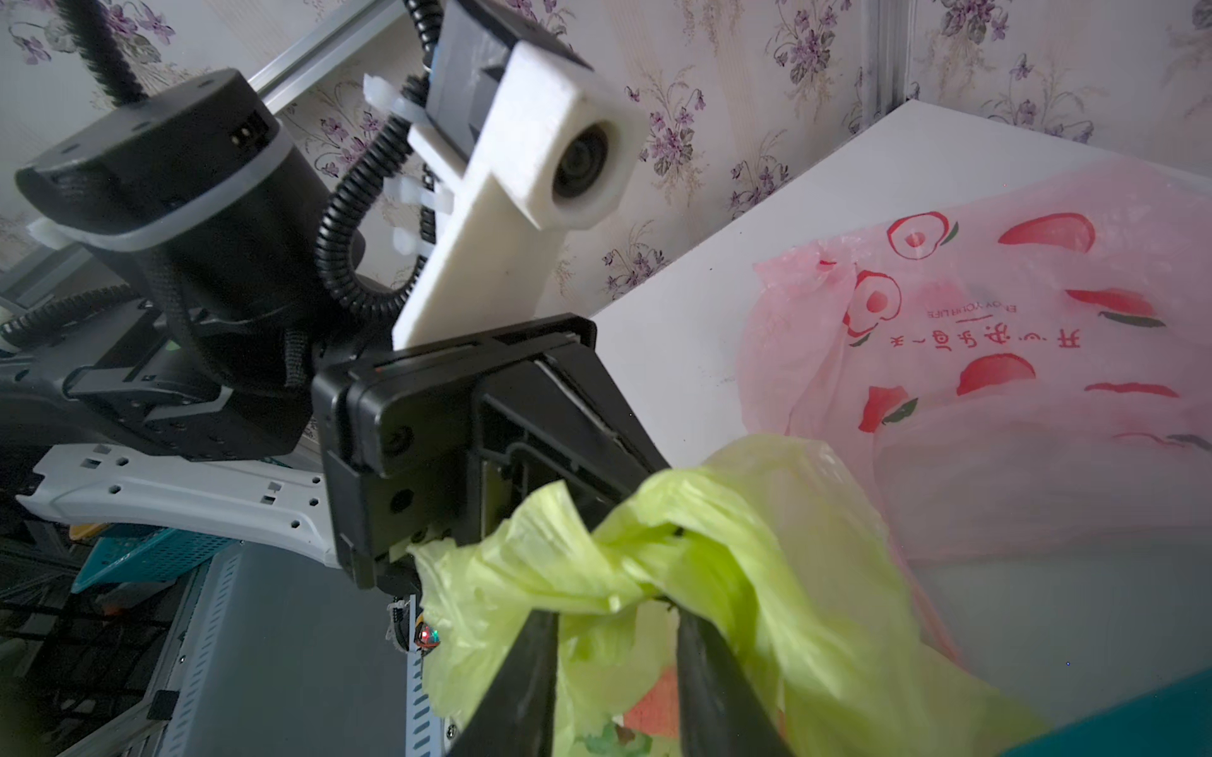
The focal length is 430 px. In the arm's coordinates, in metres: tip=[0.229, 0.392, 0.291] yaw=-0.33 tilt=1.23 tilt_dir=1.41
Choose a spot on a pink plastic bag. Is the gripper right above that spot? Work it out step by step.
Pink plastic bag: at (1024, 421)
Going straight down, the gripper lands at: (612, 618)
Offset right in the image ≈ 0.218 m
Offset up in the image ≈ 0.169 m
Image right, in the arm's axes = (cos(yaw), sin(yaw)) = (cos(-0.33), sin(-0.33)) = (0.946, -0.324)
Image up, in the arm's axes = (-sin(yaw), cos(yaw)) = (0.324, 0.946)
Move = offset right * image right + offset up * image up = 0.218 * (0.946, -0.324) + 0.169 * (0.324, 0.946) = (0.261, 0.089) m
Goal = tip + move = (0.229, 0.392) + (0.261, 0.089) = (0.490, 0.481) m
Length of the move = sqrt(0.261^2 + 0.089^2) = 0.276 m
Lined up (within 0.02 m)? 0.276 >= 0.02, so no
